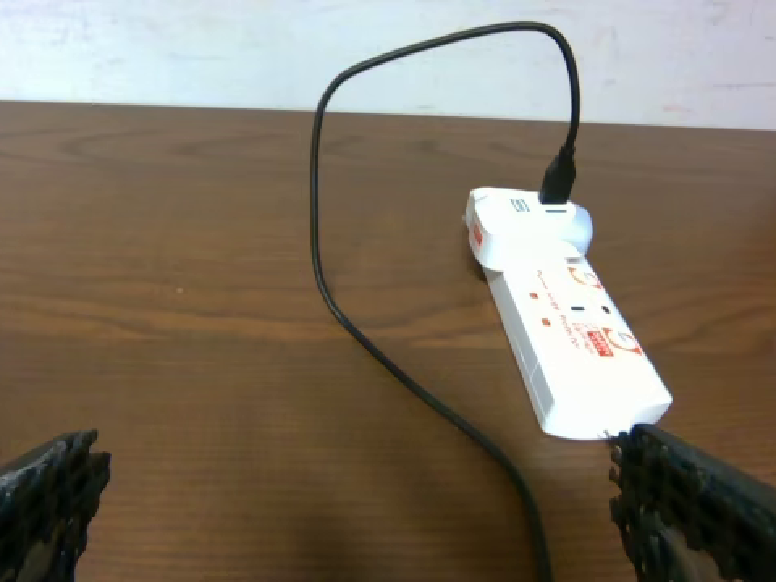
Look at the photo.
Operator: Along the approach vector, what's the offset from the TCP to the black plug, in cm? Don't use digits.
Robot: twenty-three centimetres
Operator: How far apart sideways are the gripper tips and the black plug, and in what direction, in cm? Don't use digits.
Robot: right by twelve centimetres
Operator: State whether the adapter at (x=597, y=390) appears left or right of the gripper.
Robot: right
